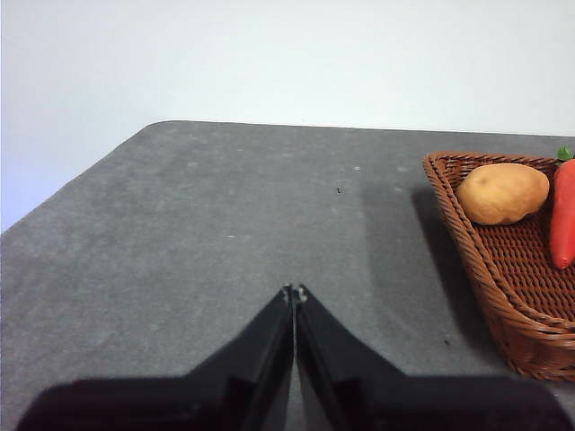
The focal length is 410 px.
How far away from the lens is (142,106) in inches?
29.03

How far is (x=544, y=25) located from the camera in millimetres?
646

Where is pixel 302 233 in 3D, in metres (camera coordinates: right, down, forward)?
(0.008, 0.017, 0.416)

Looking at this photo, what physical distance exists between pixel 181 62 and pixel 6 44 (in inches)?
11.95

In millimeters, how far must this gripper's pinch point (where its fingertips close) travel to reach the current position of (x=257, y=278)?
219

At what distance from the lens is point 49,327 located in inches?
11.54

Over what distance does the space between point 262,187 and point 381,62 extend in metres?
0.336

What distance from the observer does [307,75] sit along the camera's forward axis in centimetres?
69.9

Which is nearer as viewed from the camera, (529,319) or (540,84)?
(529,319)

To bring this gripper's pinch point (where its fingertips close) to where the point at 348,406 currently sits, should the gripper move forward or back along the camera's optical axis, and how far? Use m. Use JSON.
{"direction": "back", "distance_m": 0.070}

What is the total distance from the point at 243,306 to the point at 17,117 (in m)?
0.695

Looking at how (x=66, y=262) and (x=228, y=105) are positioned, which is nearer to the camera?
(x=66, y=262)

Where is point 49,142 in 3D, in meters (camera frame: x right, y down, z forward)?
(-0.464, -0.140, 0.779)

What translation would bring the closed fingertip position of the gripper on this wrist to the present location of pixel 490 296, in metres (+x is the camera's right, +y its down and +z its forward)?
(0.125, 0.025, 0.128)

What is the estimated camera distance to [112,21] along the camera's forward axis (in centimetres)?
67.6

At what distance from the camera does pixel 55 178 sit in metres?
0.815

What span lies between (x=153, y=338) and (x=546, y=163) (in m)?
0.422

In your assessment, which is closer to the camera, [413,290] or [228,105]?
[413,290]

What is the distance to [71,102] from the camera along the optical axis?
743mm

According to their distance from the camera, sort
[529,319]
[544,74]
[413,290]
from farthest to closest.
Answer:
[544,74] > [413,290] > [529,319]

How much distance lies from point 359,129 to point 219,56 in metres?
0.273

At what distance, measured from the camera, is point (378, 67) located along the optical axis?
2.255 feet

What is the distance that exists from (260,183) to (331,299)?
0.232 metres

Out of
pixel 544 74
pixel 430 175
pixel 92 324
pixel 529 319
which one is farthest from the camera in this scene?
pixel 544 74

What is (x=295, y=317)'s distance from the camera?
0.113 meters

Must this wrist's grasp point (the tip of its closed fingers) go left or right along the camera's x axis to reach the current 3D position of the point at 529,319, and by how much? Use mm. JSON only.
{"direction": "right", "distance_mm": 133}

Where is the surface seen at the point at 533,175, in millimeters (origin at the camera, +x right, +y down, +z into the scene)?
(231, -39, 396)
